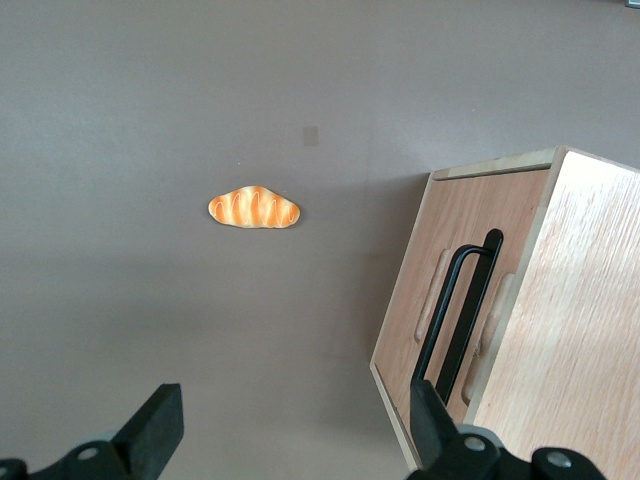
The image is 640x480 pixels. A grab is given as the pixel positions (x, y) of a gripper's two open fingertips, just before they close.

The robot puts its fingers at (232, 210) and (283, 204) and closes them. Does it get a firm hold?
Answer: No

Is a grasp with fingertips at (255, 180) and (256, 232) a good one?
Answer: Yes

